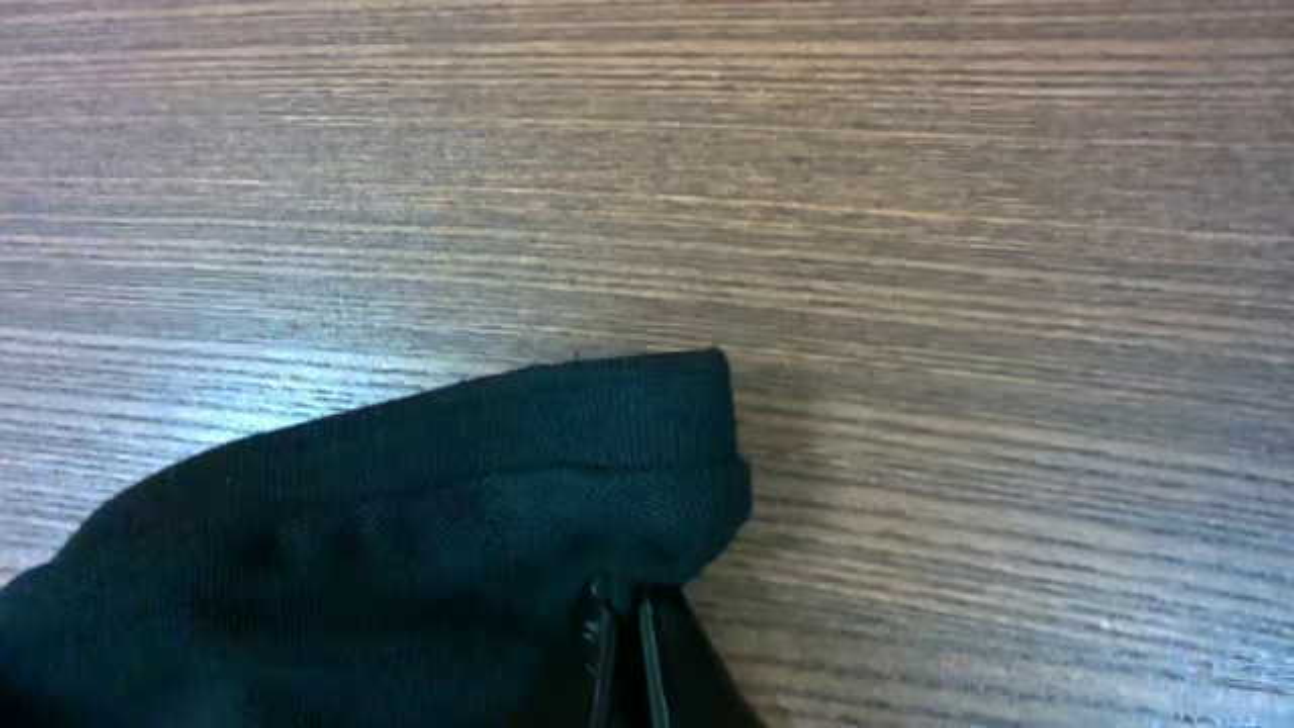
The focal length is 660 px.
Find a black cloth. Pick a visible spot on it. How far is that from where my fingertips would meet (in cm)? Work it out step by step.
Where the fingertips would meet: at (639, 602), depth ~ 9.5 cm
Black cloth: at (405, 536), depth ~ 10.6 cm
Ahead = object depth - fingertip depth = 10.6 - 9.5 = 1.1 cm
Right of the fingertips ~ -3.8 cm
Down from the fingertips ~ -0.7 cm
Total distance = sqrt(ahead**2 + right**2 + down**2) = sqrt(1.1**2 + (-3.8)**2 + (-0.7)**2) = 4.0 cm
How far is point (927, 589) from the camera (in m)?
0.095
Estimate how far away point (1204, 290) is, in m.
0.098
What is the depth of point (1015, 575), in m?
0.094
